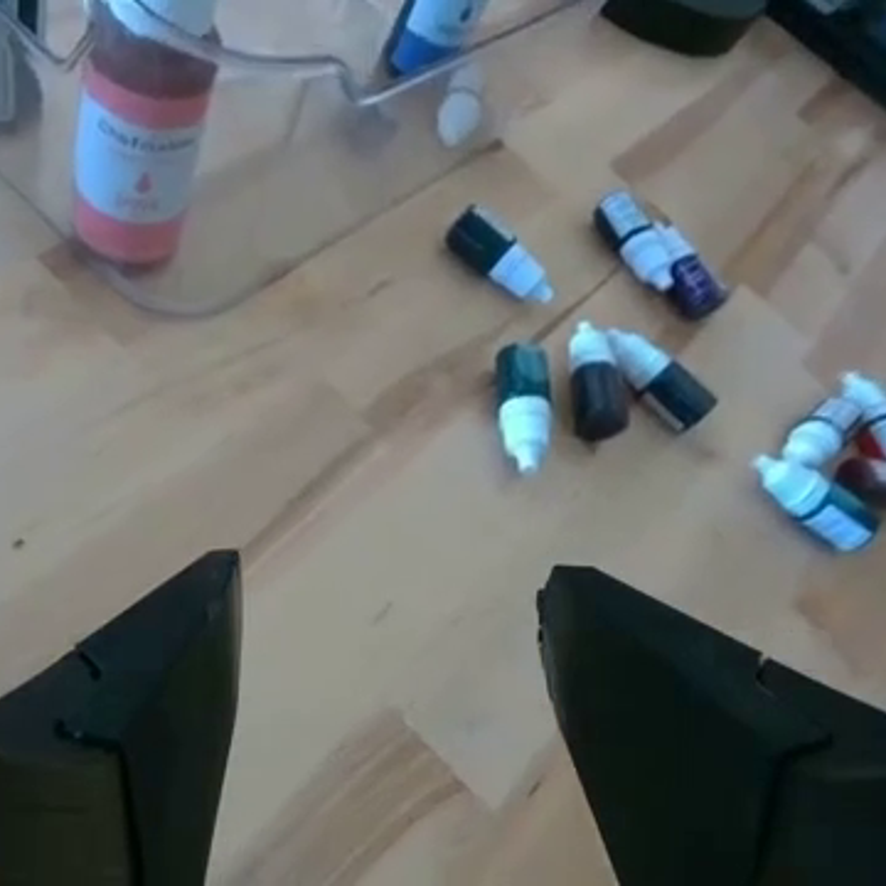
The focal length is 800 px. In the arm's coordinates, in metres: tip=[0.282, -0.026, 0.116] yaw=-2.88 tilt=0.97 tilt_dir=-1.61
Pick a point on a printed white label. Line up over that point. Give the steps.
Printed white label: at (131, 158)
Spot straight below the gripper: (190, 751)
Offset right in the image ≈ -0.043 m
Offset up in the image ≈ 0.149 m
Image right, in the arm's axes = (cos(yaw), sin(yaw)) = (cos(-2.88), sin(-2.88)) = (-0.966, -0.259)
Image up, in the arm's axes = (-sin(yaw), cos(yaw)) = (0.259, -0.966)
Move = offset right × image right + offset up × image up = -0.043 × (-0.966, -0.259) + 0.149 × (0.259, -0.966) = (0.080, -0.133) m
Goal = tip + move = (0.282, -0.026) + (0.080, -0.133) = (0.362, -0.159) m
Distance to move = √(0.080² + (-0.133)²) = 0.155 m
Lined up already (within 0.02 m)? 0.155 ≥ 0.02, so no
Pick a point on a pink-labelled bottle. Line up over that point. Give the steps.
Pink-labelled bottle: at (148, 82)
Spot straight below the gripper: (190, 751)
Offset right in the image ≈ -0.044 m
Offset up in the image ≈ 0.150 m
Image right, in the arm's axes = (cos(yaw), sin(yaw)) = (cos(-2.88), sin(-2.88)) = (-0.966, -0.259)
Image up, in the arm's axes = (-sin(yaw), cos(yaw)) = (0.259, -0.966)
Move = offset right × image right + offset up × image up = -0.044 × (-0.966, -0.259) + 0.150 × (0.259, -0.966) = (0.081, -0.134) m
Goal = tip + move = (0.282, -0.026) + (0.081, -0.134) = (0.363, -0.160) m
Distance to move = √(0.081² + (-0.134)²) = 0.157 m
Lined up already (within 0.02 m)? 0.157 ≥ 0.02, so no
